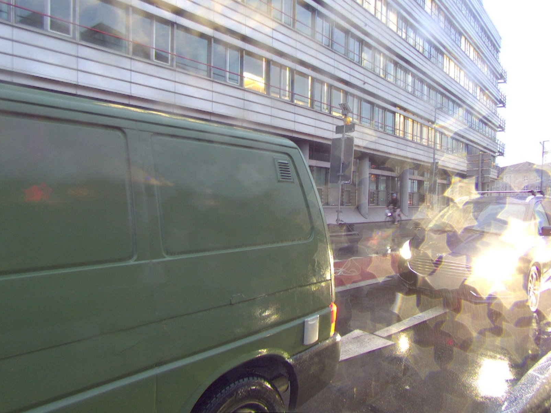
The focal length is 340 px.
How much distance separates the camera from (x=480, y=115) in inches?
1463

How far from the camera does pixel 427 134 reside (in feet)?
90.8

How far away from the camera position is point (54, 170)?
43.3 inches

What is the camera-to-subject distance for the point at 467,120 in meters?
34.1

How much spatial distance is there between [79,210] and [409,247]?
5432 millimetres

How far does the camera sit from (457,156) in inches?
1256

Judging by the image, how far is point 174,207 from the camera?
149cm

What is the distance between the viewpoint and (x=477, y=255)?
4.82 m

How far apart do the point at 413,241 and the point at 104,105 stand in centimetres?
540

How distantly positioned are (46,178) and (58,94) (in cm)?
38

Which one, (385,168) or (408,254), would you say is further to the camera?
(385,168)

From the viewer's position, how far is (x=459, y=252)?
4956mm

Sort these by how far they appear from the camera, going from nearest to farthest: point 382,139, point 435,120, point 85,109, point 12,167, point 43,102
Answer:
point 12,167
point 43,102
point 85,109
point 382,139
point 435,120

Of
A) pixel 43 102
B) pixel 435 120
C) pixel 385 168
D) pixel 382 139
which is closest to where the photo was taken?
pixel 43 102

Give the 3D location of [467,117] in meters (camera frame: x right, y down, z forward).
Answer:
(18.76, -8.43, 33.99)

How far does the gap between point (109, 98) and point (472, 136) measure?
131ft

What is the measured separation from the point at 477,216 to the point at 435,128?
24.0m

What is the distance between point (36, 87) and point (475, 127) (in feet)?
135

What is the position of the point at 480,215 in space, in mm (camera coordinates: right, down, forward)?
(4083, 171, 6941)

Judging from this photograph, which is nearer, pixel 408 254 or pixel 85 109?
pixel 85 109

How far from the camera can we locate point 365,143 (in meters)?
20.2

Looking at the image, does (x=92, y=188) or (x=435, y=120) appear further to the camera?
(x=435, y=120)

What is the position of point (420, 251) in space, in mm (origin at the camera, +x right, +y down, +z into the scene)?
(2236, 666, 5366)
